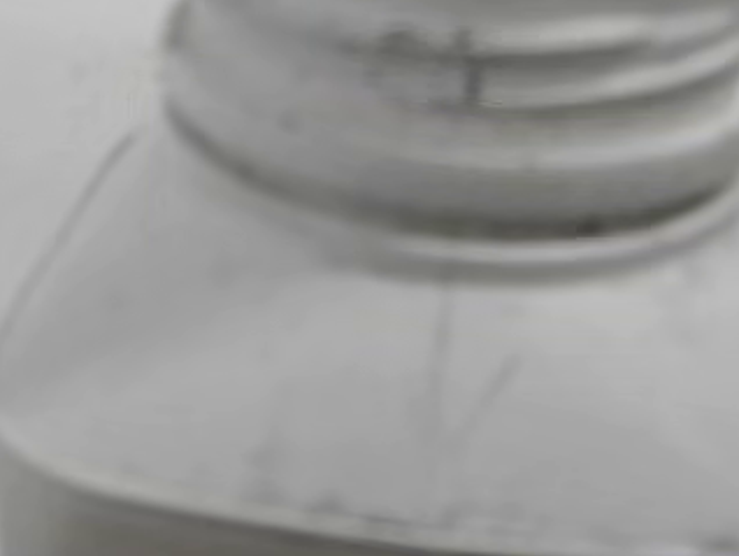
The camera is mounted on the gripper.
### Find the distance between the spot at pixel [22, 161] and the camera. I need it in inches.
12.2in

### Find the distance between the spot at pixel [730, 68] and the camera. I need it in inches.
15.2in

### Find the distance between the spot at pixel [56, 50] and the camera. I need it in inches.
14.9in

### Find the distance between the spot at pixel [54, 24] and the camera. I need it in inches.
15.6in

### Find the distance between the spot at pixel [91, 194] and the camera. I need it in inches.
11.6in

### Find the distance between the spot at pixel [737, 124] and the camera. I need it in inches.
13.7in

